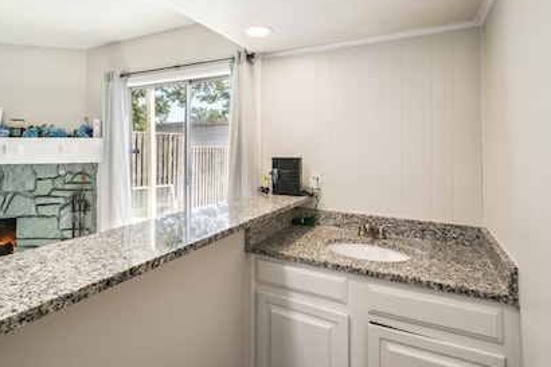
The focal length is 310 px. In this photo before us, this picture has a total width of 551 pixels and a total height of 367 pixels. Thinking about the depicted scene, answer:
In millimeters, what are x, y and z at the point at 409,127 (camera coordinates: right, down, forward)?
(795, -353, 1957)

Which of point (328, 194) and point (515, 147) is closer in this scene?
point (515, 147)

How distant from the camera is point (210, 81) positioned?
2701mm

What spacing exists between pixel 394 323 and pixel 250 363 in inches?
30.6

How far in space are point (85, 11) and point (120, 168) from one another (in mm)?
1471

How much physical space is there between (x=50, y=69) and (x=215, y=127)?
81.3 inches

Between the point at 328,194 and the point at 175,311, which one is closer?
the point at 175,311

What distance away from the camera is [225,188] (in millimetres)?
2781

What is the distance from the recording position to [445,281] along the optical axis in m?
1.35

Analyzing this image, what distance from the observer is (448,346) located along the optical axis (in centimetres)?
136

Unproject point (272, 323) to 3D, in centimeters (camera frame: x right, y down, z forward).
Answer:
(-3, 70, 166)

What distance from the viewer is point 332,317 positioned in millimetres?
1534

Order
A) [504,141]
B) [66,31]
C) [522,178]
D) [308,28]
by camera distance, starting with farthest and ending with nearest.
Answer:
1. [66,31]
2. [308,28]
3. [504,141]
4. [522,178]

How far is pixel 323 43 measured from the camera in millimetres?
2086

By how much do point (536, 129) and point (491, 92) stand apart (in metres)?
0.72

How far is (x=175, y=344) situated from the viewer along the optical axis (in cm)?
120

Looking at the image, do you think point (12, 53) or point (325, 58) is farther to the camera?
point (12, 53)

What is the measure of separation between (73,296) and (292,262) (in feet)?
3.51

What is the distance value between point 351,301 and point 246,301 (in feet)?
1.76

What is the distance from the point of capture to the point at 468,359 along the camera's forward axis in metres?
1.34

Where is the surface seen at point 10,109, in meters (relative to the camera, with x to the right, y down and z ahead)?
(-2.78, -0.77, 2.98)

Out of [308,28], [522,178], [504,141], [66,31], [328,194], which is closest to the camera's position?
[522,178]

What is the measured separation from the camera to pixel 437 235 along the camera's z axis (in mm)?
1936
